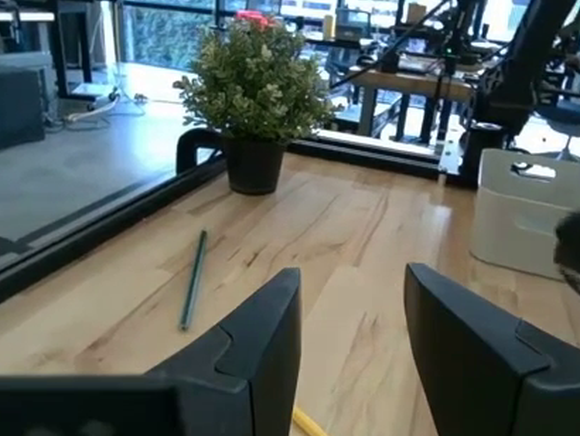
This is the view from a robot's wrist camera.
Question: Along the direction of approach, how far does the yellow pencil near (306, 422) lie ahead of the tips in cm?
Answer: The along-axis distance from the fingertips to the yellow pencil near (306, 422) works out to 12.6 cm.

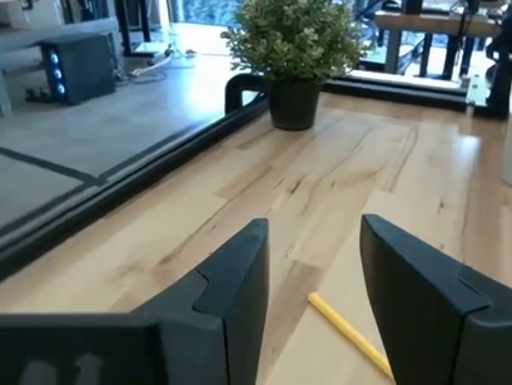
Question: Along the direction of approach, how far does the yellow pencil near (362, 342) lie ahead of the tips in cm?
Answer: The along-axis distance from the fingertips to the yellow pencil near (362, 342) works out to 11.9 cm.

